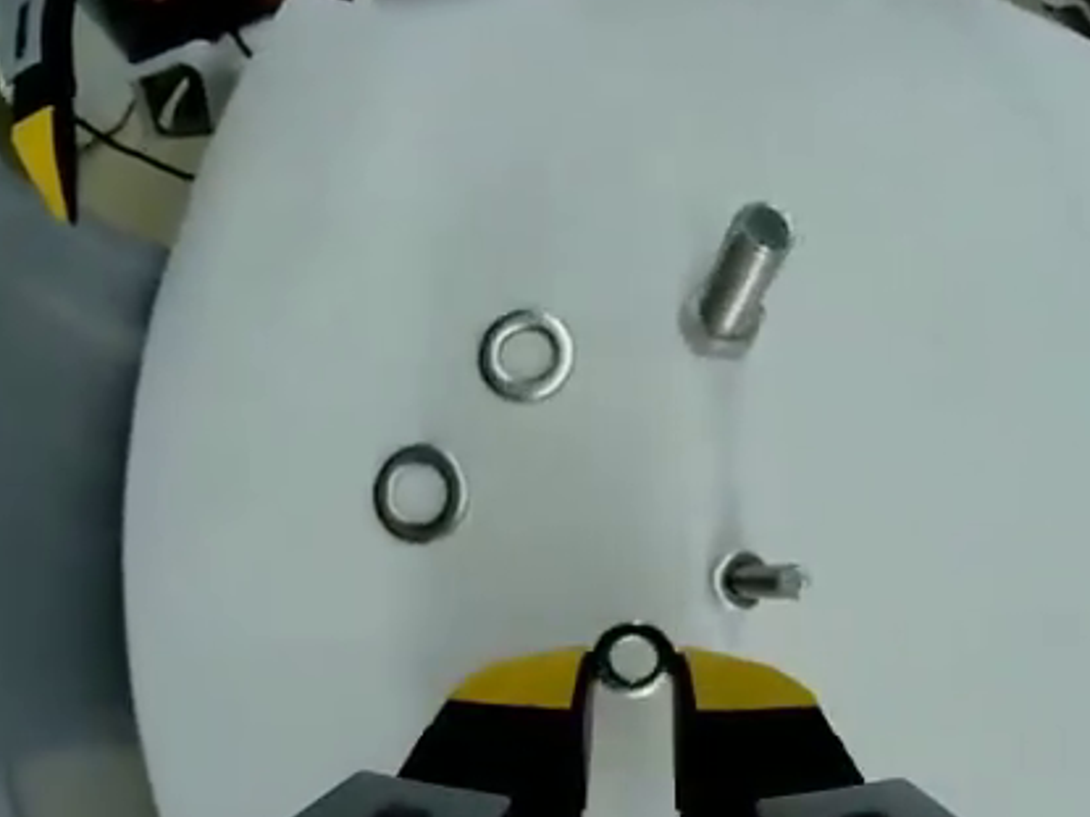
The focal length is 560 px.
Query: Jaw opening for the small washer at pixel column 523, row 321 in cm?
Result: 3.3
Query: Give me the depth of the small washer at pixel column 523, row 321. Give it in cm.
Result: 20.6
